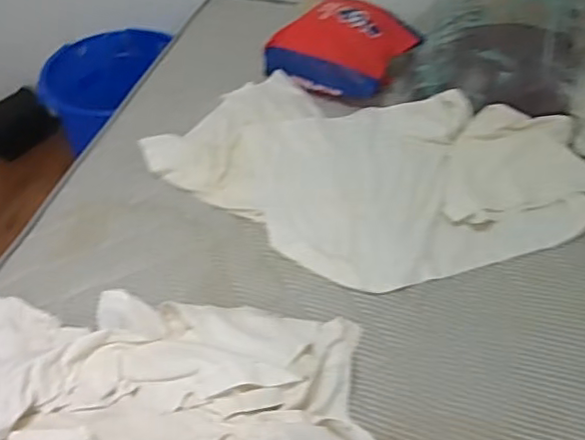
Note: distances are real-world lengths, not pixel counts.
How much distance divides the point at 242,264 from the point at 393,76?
2.132ft

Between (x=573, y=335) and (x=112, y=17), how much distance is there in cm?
211.9

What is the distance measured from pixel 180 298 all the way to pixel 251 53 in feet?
2.966

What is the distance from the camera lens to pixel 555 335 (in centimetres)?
113.0

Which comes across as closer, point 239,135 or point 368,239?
point 368,239

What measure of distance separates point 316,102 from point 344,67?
0.107 meters

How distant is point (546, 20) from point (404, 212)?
50.0 cm

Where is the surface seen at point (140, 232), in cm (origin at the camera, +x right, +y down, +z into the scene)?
(-32.4, 2.8, 121.5)

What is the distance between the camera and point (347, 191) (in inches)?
51.47

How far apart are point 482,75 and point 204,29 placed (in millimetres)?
796

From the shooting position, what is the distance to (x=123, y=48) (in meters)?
1.989

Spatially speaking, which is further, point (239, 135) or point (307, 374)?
point (239, 135)

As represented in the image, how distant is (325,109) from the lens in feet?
4.877

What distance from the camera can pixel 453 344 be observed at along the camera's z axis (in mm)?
1093

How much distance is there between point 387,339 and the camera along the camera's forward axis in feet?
3.557

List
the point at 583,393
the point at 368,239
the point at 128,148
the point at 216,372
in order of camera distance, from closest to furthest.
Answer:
the point at 216,372
the point at 583,393
the point at 368,239
the point at 128,148

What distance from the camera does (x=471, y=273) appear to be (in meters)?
1.223

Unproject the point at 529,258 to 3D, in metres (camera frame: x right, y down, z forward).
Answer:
(0.455, 0.081, 1.250)

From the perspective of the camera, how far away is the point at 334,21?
4.859 ft

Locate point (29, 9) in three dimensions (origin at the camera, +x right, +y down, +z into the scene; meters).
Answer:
(-1.045, -0.826, 2.278)

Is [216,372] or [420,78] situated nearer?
[216,372]

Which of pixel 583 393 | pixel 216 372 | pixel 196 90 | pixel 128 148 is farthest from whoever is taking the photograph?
pixel 196 90

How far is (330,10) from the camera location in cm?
148.9
